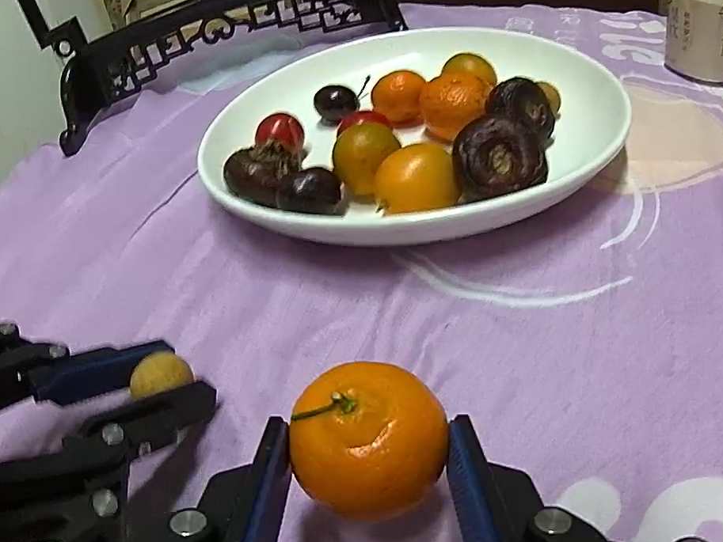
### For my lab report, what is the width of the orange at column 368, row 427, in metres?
0.036

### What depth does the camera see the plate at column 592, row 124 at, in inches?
9.5

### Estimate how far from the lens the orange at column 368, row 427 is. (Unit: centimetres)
10.4

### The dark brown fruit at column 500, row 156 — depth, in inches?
7.4

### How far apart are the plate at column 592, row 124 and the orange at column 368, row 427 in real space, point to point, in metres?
0.227

